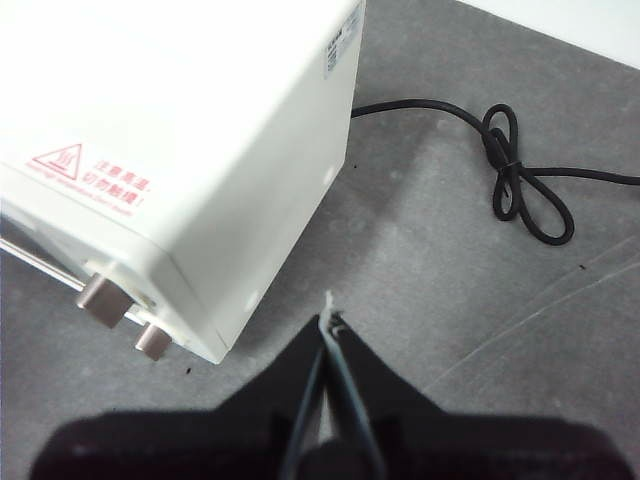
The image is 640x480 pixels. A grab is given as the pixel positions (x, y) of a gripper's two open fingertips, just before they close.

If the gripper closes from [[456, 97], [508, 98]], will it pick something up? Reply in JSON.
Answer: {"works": false, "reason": "misses"}

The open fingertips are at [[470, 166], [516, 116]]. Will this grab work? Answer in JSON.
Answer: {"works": true}

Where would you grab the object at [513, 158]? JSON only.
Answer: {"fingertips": [[472, 169], [523, 136]]}

